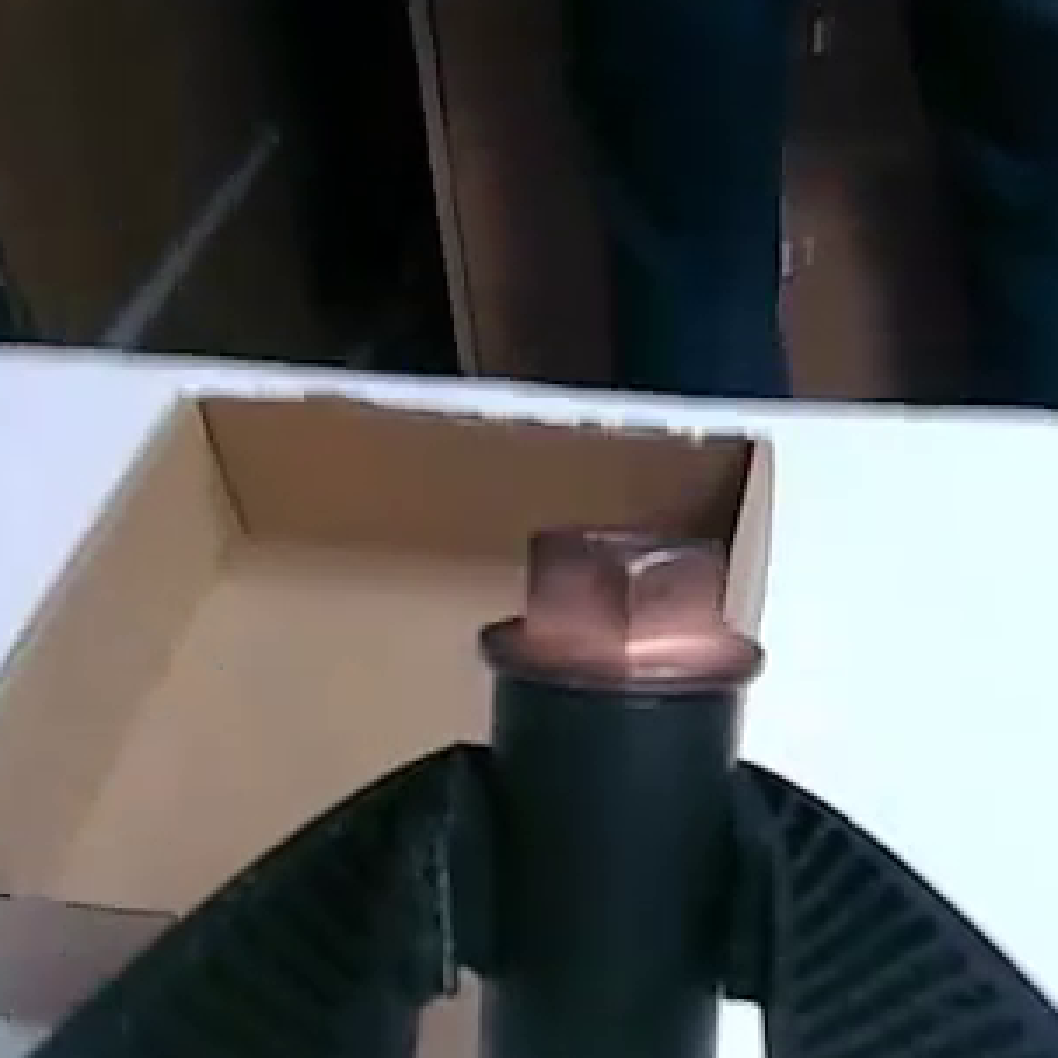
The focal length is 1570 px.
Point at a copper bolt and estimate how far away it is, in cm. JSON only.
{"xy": [619, 602], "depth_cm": 12.6}
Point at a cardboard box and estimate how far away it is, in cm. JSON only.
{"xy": [249, 644], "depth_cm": 41.8}
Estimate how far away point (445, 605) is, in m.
0.423
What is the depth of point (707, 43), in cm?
99.9
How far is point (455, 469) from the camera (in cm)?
40.8
